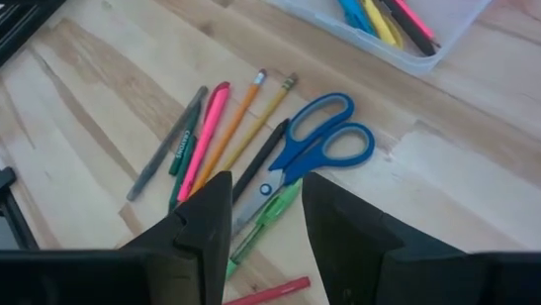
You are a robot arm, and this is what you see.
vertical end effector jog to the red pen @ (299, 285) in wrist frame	Down: 15.8 centimeters
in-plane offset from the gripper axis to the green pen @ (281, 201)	Right: 2.9 centimeters, down: 10.8 centimeters
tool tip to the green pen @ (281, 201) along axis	15.3 centimeters
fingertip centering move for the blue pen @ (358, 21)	Right: 11.4 centimeters, up: 4.4 centimeters
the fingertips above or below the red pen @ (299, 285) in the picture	Above
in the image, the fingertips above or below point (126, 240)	Above
